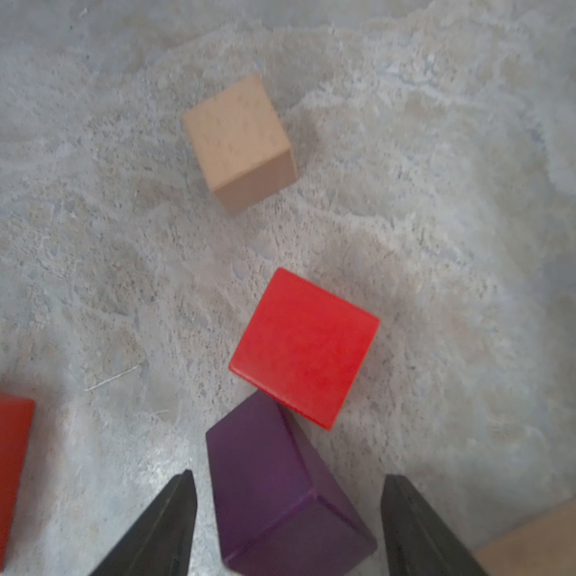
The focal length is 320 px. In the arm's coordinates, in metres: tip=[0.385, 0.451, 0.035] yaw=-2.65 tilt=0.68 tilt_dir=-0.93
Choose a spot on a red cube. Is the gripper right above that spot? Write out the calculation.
Red cube: pixel (302, 349)
Where the gripper would land: (293, 480)
Offset right in the image ≈ 0.005 m
Offset up in the image ≈ 0.035 m
Image right, in the arm's axes = (cos(yaw), sin(yaw)) = (cos(-2.65), sin(-2.65)) = (-0.882, -0.472)
Image up, in the arm's axes = (-sin(yaw), cos(yaw)) = (0.472, -0.882)
Move = offset right * image right + offset up * image up = 0.005 * (-0.882, -0.472) + 0.035 * (0.472, -0.882) = (0.012, -0.033) m
New position = tip + move = (0.385, 0.451) + (0.012, -0.033) = (0.397, 0.418) m
Distance to move = sqrt(0.012^2 + (-0.033)^2) = 0.035 m
Lined up (within 0.02 m)? 0.035 >= 0.02, so no
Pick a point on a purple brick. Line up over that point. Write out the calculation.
Purple brick: pixel (293, 529)
Where the gripper would land: (293, 480)
Offset right in the image ≈ 0.002 m
Offset up in the image ≈ -0.005 m
Image right, in the arm's axes = (cos(yaw), sin(yaw)) = (cos(-2.65), sin(-2.65)) = (-0.882, -0.472)
Image up, in the arm's axes = (-sin(yaw), cos(yaw)) = (0.472, -0.882)
Move = offset right * image right + offset up * image up = 0.002 * (-0.882, -0.472) + (-0.005) * (0.472, -0.882) = (-0.004, 0.003) m
New position = tip + move = (0.385, 0.451) + (-0.004, 0.003) = (0.381, 0.454) m
Distance to move = sqrt((-0.004)^2 + 0.003^2) = 0.005 m
Already lined up (within 0.02 m)? 0.005 < 0.02, so yes
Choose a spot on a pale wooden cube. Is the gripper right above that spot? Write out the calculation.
Pale wooden cube: pixel (238, 137)
Where the gripper would land: (293, 480)
Offset right in the image ≈ -0.017 m
Offset up in the image ≈ 0.100 m
Image right, in the arm's axes = (cos(yaw), sin(yaw)) = (cos(-2.65), sin(-2.65)) = (-0.882, -0.472)
Image up, in the arm's axes = (-sin(yaw), cos(yaw)) = (0.472, -0.882)
Move = offset right * image right + offset up * image up = -0.017 * (-0.882, -0.472) + 0.100 * (0.472, -0.882) = (0.062, -0.080) m
New position = tip + move = (0.385, 0.451) + (0.062, -0.080) = (0.447, 0.371) m
Distance to move = sqrt(0.062^2 + (-0.080)^2) = 0.101 m
Lined up (within 0.02 m)? 0.101 >= 0.02, so no
